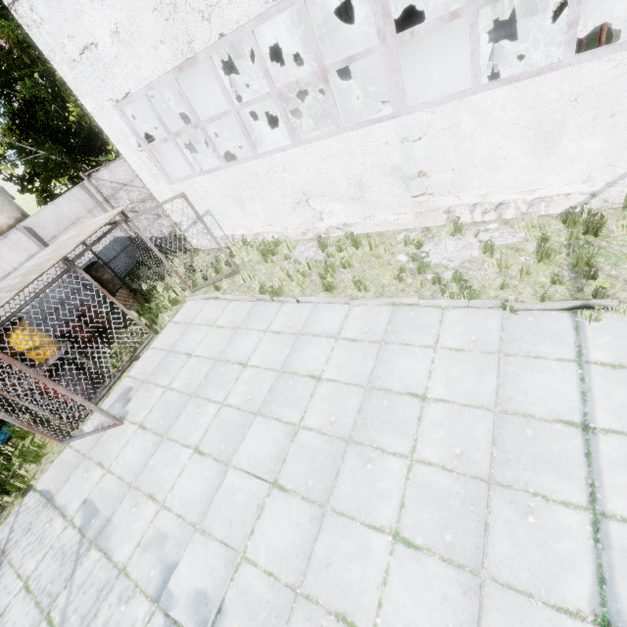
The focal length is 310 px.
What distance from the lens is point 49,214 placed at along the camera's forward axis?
11.8m

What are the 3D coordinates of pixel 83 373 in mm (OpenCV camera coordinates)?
(-7099, 1862, 9688)

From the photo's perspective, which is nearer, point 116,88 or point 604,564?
point 604,564

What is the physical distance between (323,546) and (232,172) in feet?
30.4

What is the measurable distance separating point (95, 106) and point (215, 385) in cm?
927

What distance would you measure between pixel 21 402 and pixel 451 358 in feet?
30.1

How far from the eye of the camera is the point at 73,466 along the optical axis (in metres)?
7.16

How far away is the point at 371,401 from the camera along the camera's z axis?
5.41 meters

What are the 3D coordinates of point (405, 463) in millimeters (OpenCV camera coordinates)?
(1327, 2179, 4543)

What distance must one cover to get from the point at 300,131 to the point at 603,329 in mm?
12237

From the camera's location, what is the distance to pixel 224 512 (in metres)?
5.05

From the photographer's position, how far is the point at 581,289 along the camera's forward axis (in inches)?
209

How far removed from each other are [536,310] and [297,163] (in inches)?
253

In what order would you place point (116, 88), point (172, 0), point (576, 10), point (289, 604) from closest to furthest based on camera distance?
point (289, 604) < point (576, 10) < point (172, 0) < point (116, 88)

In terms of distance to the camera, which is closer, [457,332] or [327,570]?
[327,570]

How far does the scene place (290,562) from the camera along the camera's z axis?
426 cm

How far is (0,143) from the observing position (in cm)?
1390

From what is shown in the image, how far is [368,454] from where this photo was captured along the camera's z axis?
4832mm

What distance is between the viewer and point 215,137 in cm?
1349

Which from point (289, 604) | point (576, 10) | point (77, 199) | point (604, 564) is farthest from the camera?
point (77, 199)

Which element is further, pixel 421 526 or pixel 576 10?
pixel 576 10

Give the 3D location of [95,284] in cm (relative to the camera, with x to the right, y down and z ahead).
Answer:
(-571, -76, 821)

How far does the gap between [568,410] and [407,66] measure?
1081 centimetres
